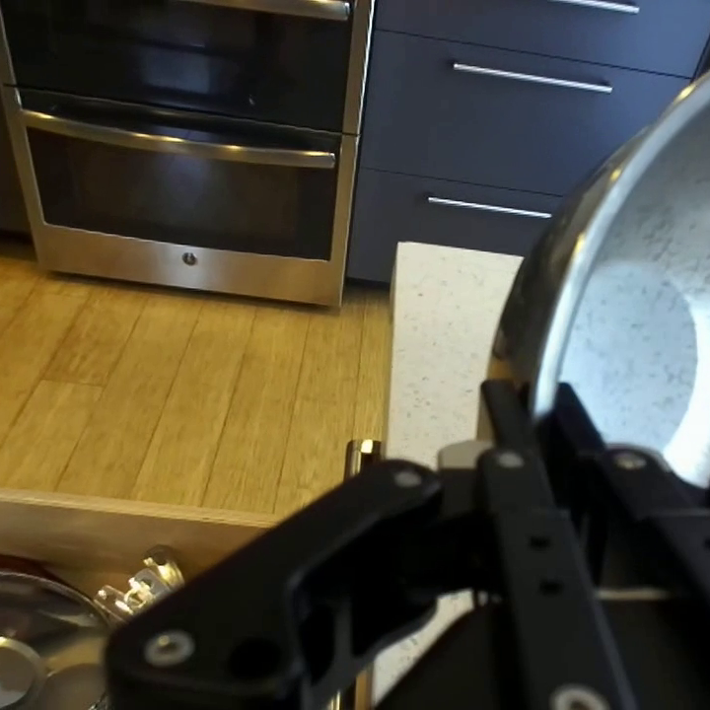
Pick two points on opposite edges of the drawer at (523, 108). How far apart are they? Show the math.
True size ≈ 29.0 cm
Opposite edges: (511, 189), (532, 54)
Size in the image = √((532 - 511)² + (189 - 54)²) = 137 px
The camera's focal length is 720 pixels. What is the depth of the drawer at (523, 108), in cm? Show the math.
Distance from the camera = focal length · true size / size in the image = 720 · 29.0 / 137 = 152.4 cm
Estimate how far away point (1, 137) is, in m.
1.623
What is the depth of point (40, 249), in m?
1.782
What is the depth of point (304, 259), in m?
1.783
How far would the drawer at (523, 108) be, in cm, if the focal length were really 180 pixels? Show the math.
Distance from the camera = focal length · true size / size in the image = 180 · 29.0 / 137 = 38.1 cm
